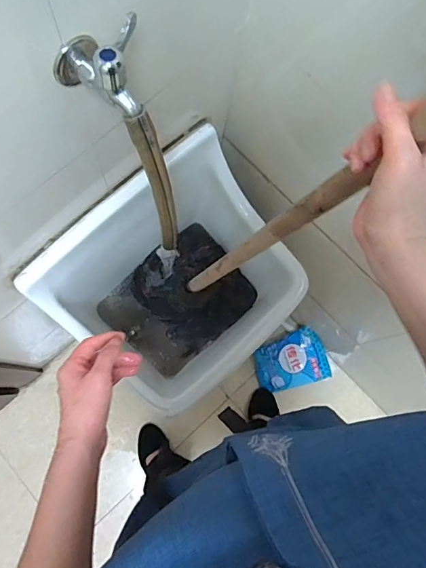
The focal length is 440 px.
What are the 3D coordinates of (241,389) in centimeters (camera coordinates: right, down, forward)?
(8.0, 30.9, 131.8)

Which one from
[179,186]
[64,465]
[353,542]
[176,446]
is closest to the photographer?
[353,542]

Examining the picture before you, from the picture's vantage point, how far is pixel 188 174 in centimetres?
90.1

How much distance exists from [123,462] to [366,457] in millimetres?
1137

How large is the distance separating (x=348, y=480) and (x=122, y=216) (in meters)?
0.674

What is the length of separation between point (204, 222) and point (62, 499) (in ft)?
2.429

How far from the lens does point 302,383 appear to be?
4.373 ft

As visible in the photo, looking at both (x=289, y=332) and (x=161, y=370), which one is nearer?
(x=161, y=370)

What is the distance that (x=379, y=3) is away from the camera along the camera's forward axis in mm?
496

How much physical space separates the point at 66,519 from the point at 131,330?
60.3 cm

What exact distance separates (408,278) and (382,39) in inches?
13.18

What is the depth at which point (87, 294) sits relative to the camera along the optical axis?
95.0cm

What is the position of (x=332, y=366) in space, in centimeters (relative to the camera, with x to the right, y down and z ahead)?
(35.0, 24.6, 135.3)

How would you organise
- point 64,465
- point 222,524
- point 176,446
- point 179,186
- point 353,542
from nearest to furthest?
point 353,542 → point 222,524 → point 64,465 → point 179,186 → point 176,446

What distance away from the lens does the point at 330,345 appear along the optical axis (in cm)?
134.7

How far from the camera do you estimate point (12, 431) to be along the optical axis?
3.998 feet

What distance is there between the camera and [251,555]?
8.87 inches

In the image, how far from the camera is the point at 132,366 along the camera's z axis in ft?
1.651

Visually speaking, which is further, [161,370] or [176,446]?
[176,446]

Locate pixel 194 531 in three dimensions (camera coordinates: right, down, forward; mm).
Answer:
(-11, 137, 248)

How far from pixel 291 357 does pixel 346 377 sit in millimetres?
174

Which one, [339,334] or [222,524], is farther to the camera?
[339,334]

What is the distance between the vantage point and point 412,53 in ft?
1.675
